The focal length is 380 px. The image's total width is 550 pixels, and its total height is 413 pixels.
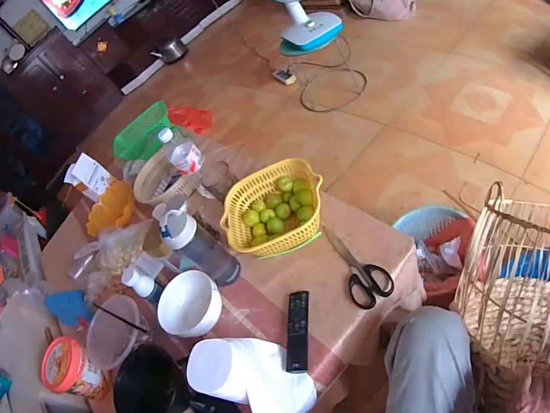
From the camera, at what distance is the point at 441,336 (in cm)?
45.5

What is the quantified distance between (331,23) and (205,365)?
1.334 meters

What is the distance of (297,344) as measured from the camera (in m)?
0.589

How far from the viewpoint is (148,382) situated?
0.631m

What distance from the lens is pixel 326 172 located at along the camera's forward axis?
1.376 meters

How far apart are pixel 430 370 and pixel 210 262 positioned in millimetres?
455

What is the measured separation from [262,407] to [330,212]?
1.308ft

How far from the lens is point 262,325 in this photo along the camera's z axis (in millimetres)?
656

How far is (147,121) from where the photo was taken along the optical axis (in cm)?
125.6

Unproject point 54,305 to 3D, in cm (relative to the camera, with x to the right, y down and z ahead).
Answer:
(-59.8, 25.1, 85.7)

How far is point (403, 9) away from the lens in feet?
5.954

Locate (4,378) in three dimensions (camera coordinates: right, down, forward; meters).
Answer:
(-0.719, 0.425, 0.715)

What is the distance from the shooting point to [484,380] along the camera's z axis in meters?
0.432

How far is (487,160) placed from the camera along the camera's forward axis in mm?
1127

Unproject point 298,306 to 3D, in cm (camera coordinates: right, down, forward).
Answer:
(4.1, 17.5, 63.8)

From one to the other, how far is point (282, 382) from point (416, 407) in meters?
0.223
